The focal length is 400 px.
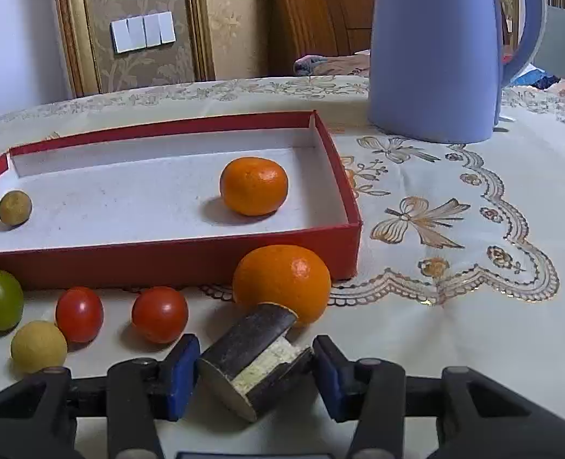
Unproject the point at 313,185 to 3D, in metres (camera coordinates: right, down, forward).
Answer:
(0.023, -0.032, 0.298)

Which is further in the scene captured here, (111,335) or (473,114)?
(473,114)

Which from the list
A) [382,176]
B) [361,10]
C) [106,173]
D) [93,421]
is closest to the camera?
[93,421]

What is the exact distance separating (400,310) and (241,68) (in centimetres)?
118.7

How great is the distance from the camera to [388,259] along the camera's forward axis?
22.6 cm

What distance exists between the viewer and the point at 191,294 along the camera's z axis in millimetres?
208

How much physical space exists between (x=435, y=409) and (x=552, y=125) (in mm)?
521

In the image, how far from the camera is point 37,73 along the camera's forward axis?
2.903 ft

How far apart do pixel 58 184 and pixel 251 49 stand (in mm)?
1040

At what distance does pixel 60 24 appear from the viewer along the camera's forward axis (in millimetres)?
796

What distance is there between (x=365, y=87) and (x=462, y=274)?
0.445 metres

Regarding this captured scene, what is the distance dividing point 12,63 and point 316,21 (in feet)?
3.033

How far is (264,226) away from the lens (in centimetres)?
25.7

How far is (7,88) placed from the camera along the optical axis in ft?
2.770

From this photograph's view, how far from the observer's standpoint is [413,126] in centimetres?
39.1

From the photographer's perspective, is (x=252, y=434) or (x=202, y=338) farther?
(x=202, y=338)

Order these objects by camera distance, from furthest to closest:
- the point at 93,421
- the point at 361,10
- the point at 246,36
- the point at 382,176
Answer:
the point at 361,10, the point at 246,36, the point at 382,176, the point at 93,421

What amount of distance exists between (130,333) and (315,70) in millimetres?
1081

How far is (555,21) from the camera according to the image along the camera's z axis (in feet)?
7.976

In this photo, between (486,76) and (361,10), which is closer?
(486,76)

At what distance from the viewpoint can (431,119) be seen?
38.0 cm

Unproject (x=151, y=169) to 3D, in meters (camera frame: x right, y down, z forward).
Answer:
(-0.116, -0.055, 0.344)

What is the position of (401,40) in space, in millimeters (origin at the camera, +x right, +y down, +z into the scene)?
(122, -191, 366)
